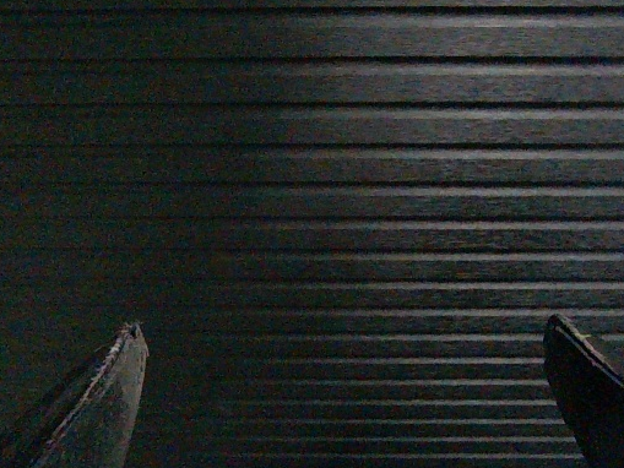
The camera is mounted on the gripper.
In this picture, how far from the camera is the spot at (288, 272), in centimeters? Estimated at 32.3 centimeters.
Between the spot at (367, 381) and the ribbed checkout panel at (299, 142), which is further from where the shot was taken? the spot at (367, 381)
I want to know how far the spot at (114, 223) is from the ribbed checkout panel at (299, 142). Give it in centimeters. Around 12.5 centimeters, point to point.
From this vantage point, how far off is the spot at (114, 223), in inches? 11.8 inches from the camera.
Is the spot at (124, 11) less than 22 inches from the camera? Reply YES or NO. YES
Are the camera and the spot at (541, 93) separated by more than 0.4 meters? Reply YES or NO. NO
